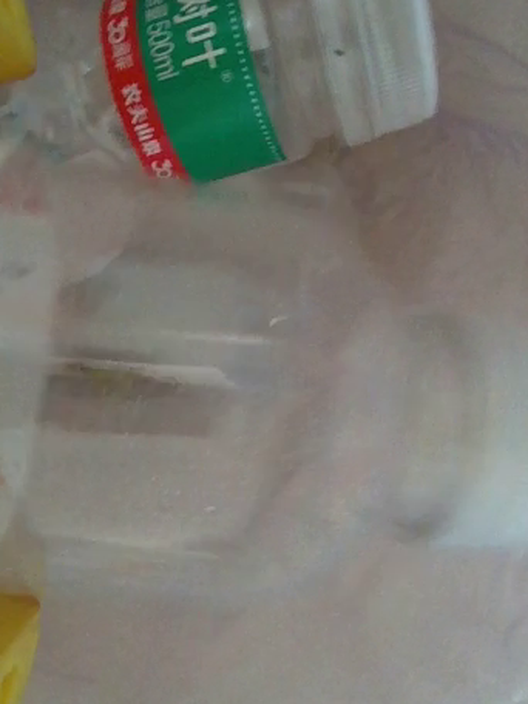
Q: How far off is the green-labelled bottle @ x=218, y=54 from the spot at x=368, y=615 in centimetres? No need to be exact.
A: ~13 centimetres.
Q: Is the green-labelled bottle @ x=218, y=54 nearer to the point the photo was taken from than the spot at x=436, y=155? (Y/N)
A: Y.
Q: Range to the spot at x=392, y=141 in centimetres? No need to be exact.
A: ~20 centimetres.
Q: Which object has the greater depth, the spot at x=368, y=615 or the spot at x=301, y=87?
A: The spot at x=368, y=615.
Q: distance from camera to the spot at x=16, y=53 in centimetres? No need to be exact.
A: ~8 centimetres.
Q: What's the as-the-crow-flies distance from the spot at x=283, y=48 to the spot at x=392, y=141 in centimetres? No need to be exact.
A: ~9 centimetres.
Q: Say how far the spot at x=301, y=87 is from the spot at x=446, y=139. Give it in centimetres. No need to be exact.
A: ~8 centimetres.
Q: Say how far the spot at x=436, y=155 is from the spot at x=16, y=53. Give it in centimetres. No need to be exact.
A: ~13 centimetres.
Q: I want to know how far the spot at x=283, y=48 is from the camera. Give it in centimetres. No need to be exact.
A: ~11 centimetres.
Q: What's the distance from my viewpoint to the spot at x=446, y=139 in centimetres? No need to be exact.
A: ~18 centimetres.
